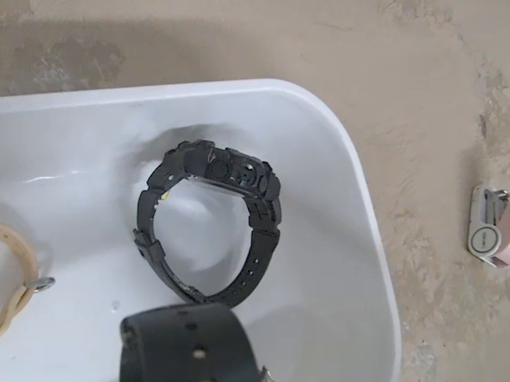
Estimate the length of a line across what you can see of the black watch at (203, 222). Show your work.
Physical size ≈ 7.6 cm
Opposite edges: (139, 198), (274, 250)
Size in the image = √((274 - 139)² + (250 - 198)²) = 145 px
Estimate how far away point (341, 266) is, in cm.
25.3
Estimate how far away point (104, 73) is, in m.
0.249
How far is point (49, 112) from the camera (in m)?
0.170
